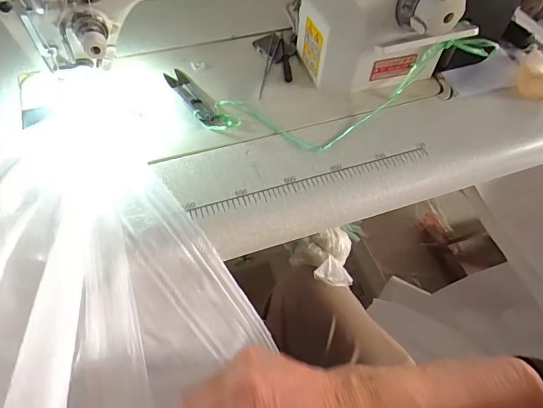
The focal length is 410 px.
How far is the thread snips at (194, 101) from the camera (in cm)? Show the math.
Opposite edges: (174, 70), (221, 126)
Real span: about 8.1 cm
Span in pixels = sqrt((221 - 174)^2 + (126 - 70)^2) = 73 px
Distance = focal length * real span / span in pixels = 410 * 8.1 / 73 = 45.5 cm
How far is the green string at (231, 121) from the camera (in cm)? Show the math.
Opposite edges: (208, 127), (497, 50)
Real span: about 32.3 cm
Span in pixels = sqrt((497 - 208)^2 + (127 - 50)^2) = 299 px
Distance = focal length * real span / span in pixels = 410 * 32.3 / 299 = 44.3 cm
